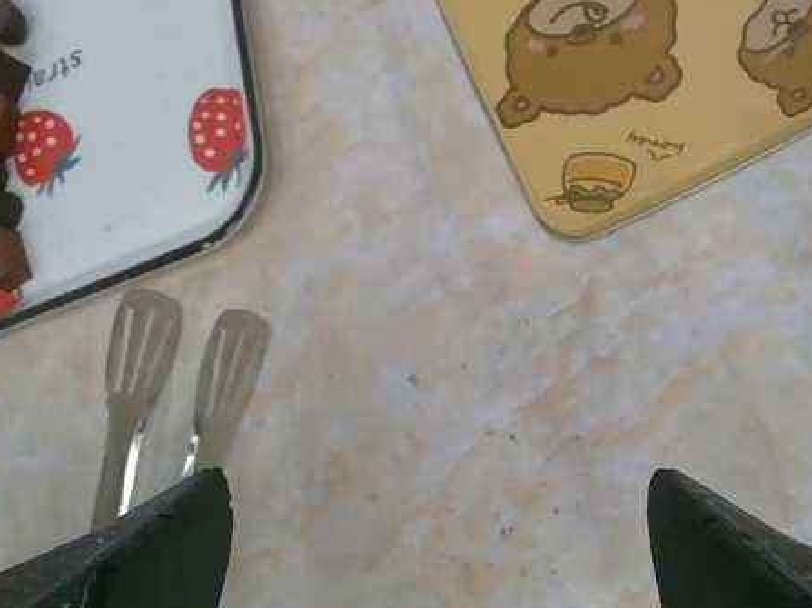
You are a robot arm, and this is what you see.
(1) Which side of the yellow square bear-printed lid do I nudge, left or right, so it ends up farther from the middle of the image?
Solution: Left.
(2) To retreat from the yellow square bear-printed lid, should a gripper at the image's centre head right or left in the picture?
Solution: Left.
